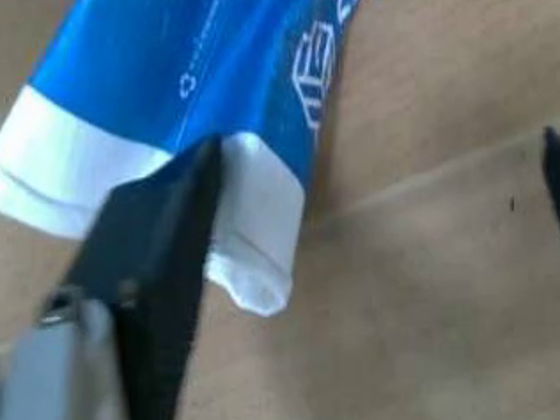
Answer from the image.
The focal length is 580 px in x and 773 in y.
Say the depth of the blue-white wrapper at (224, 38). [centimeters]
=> 14.9 cm
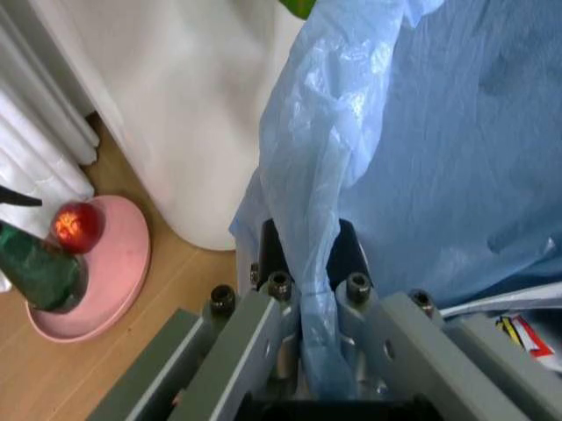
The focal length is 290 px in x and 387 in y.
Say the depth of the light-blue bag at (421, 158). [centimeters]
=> 20.1 cm
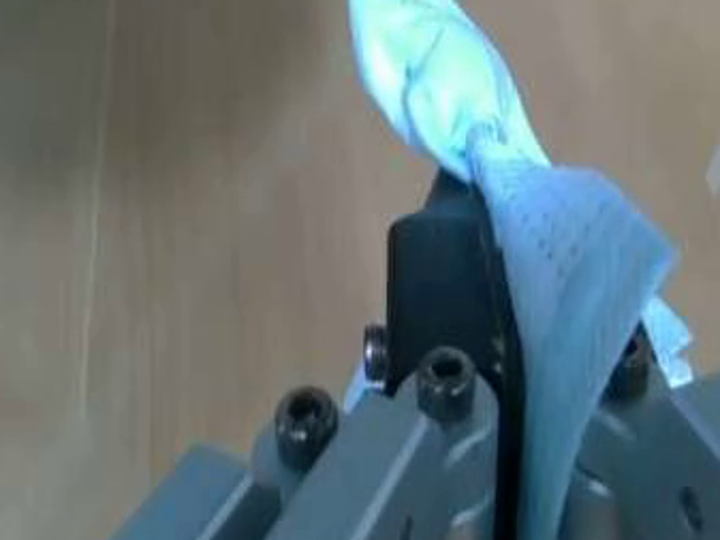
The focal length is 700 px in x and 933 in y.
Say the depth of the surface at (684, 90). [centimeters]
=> 32.8 cm
